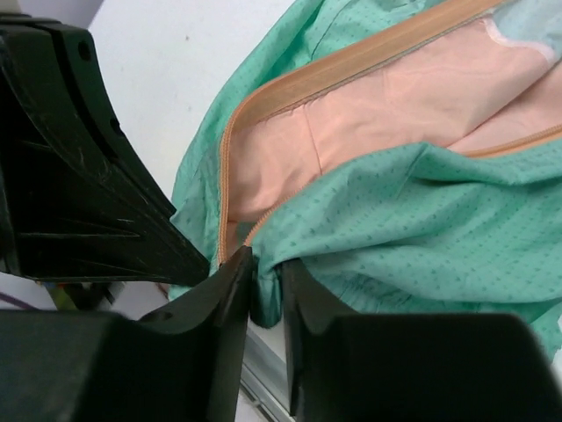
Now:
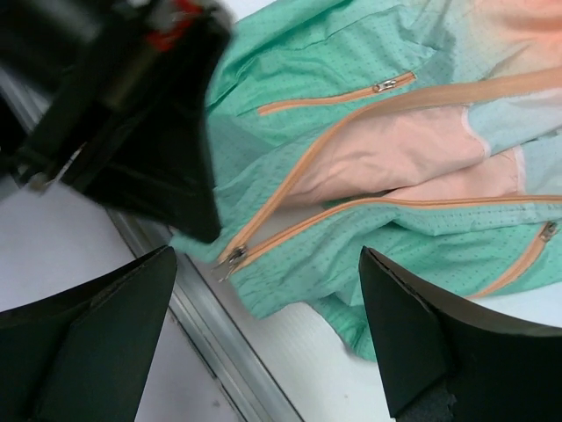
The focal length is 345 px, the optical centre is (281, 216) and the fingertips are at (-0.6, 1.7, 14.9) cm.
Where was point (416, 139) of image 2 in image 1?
[428, 83]
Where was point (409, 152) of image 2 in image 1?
[426, 101]
